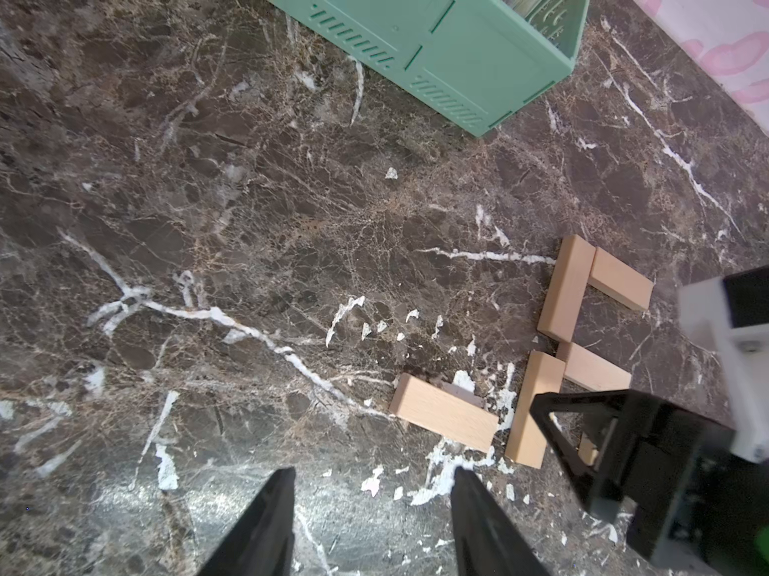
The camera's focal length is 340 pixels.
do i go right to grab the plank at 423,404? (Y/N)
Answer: Y
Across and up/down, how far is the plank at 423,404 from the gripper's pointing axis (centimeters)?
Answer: right: 4 and down: 9
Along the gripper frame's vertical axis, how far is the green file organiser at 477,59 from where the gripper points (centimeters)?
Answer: up: 12
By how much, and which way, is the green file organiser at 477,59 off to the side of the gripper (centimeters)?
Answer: right: 6
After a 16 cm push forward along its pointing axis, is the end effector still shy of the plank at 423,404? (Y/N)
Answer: N
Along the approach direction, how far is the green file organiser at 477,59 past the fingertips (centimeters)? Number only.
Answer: 19
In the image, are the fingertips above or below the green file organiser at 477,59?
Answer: below
